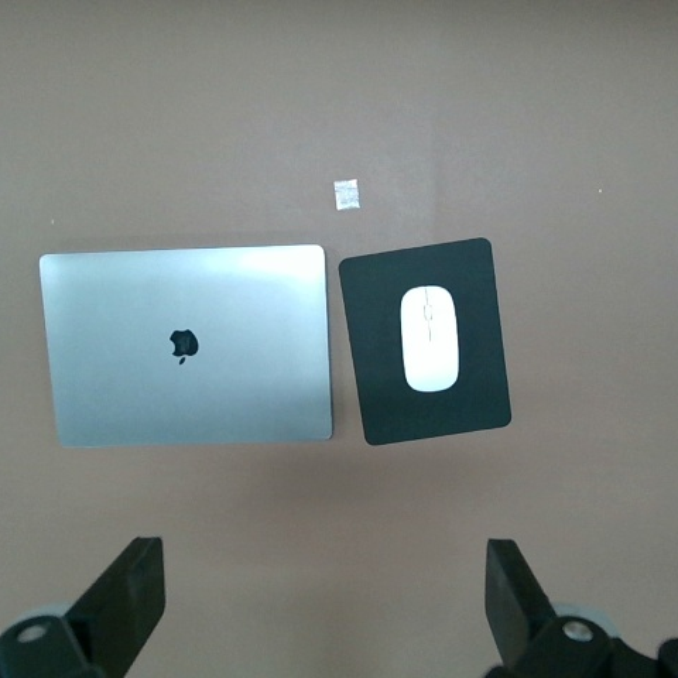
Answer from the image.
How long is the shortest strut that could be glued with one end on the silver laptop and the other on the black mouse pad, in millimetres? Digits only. 17
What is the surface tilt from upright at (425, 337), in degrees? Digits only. 90
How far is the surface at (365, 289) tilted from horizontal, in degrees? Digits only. 0
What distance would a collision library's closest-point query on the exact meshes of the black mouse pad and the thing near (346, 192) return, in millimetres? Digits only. 48
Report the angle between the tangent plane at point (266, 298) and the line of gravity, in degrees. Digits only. 89
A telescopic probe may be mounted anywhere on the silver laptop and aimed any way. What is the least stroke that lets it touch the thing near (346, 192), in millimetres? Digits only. 45
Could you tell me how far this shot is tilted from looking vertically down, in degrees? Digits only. 8
